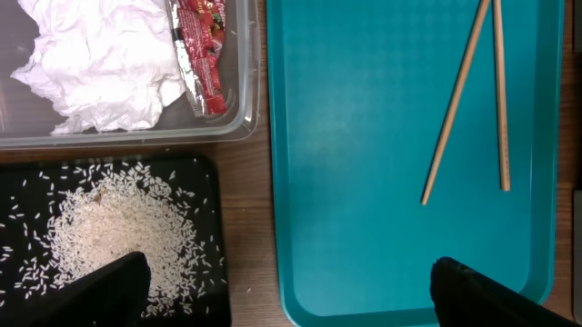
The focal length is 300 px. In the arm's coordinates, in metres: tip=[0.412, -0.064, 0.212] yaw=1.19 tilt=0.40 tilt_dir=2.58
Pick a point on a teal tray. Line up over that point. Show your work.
Teal tray: at (366, 54)
Going straight down, the gripper lands at: (275, 185)
Error right in the image ≈ 0.093 m
Error up in the image ≈ 0.136 m
Image right, in the arm's axes = (cos(yaw), sin(yaw)) = (cos(1.19), sin(1.19)) = (0.372, 0.928)
Image up, in the arm's axes = (-sin(yaw), cos(yaw)) = (-0.928, 0.372)
Move = error right × image right + error up × image up = 0.093 × (0.372, 0.928) + 0.136 × (-0.928, 0.372) = (-0.092, 0.137) m
New position = tip + move = (0.412, -0.064) + (-0.092, 0.137) = (0.320, 0.073) m
Length of the move = √((-0.092)² + 0.137²) = 0.165 m
Lined up to begin with (within 0.02 m)? 0.165 ≥ 0.02, so no
